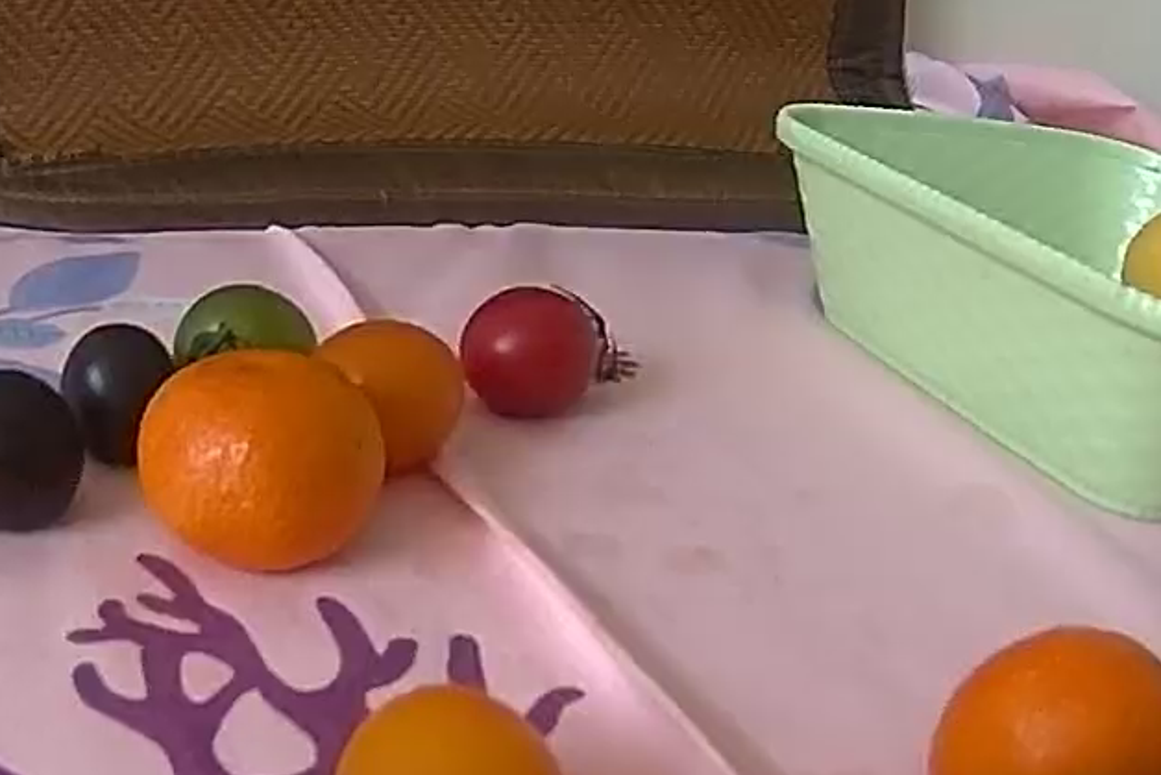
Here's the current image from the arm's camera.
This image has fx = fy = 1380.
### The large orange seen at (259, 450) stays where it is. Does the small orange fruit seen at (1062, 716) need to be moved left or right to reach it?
left

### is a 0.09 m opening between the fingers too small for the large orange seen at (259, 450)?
nope

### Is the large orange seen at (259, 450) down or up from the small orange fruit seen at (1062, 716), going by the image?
up

